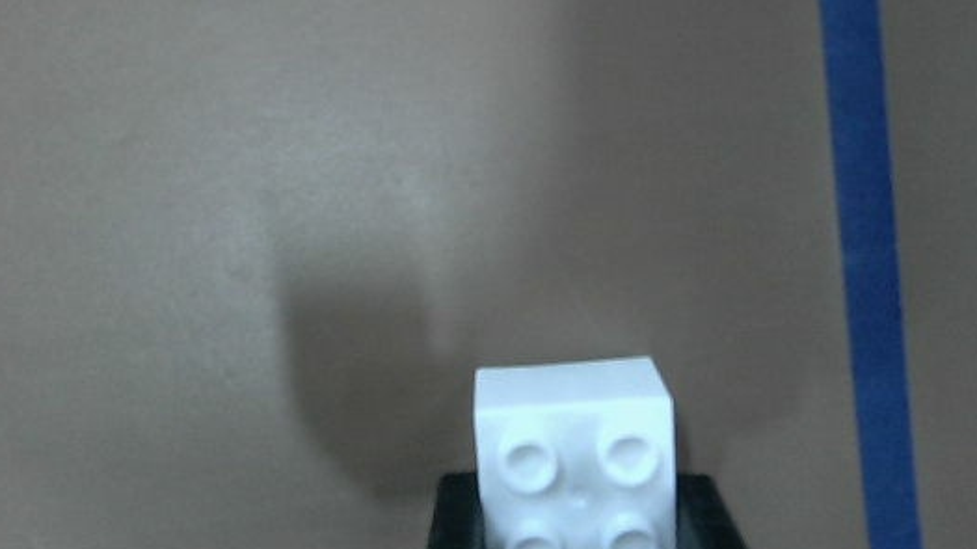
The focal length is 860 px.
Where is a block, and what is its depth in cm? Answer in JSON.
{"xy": [574, 436], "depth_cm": 14.4}
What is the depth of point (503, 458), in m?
0.142
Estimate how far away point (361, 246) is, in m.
0.155
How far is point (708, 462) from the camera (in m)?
0.166
